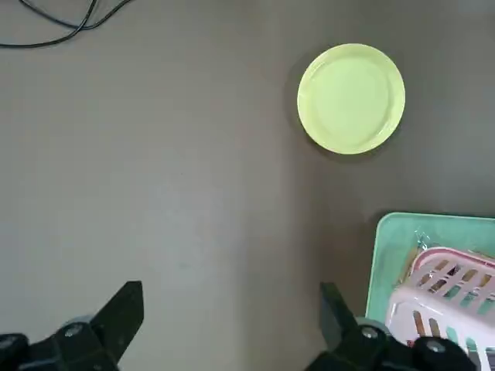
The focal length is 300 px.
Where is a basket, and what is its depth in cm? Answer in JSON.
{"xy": [445, 298], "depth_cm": 31.6}
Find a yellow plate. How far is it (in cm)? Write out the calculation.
Position in the image: (352, 98)
Opposite edges: (351, 43), (351, 154)
Span in the image = 154 − 43 = 111 px
Actual span ≈ 18.7 cm
Depth = focal length × actual span ÷ span in the image = 300 × 18.7 ÷ 111 = 50.5 cm
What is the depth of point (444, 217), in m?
0.552
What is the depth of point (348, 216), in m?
0.559
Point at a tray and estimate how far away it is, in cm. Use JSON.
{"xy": [387, 254], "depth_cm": 56.3}
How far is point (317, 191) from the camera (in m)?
0.555
